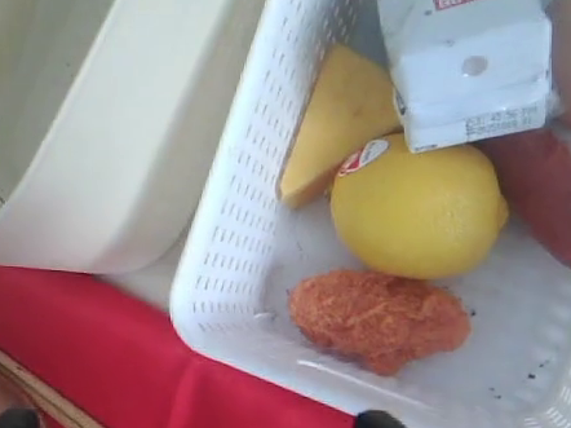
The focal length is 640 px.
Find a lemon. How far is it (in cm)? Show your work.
Position in the image: (423, 216)
Opposite edges: (332, 195), (506, 222)
Apparent size = sqrt((506 - 332)^2 + (222 - 195)^2) = 176 px
Physical size: about 6.6 cm
Distance from the camera = focal length * physical size / apparent size = 640 * 6.6 / 176 = 24.0 cm
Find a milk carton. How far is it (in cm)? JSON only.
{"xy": [469, 54], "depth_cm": 20.4}
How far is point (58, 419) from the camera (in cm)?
33.7
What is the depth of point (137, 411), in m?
0.322
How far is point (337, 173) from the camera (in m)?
0.261
